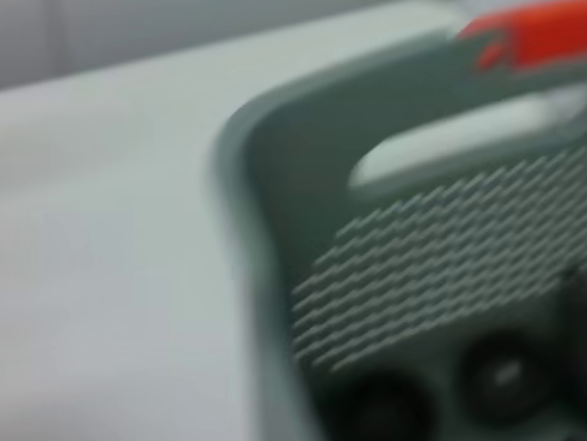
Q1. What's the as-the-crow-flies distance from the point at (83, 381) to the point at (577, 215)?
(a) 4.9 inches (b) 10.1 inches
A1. b

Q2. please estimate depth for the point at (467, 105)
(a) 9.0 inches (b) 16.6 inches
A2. b

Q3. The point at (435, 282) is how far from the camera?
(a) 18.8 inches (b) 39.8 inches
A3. a

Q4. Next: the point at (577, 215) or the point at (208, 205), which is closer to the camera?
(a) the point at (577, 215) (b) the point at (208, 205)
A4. a

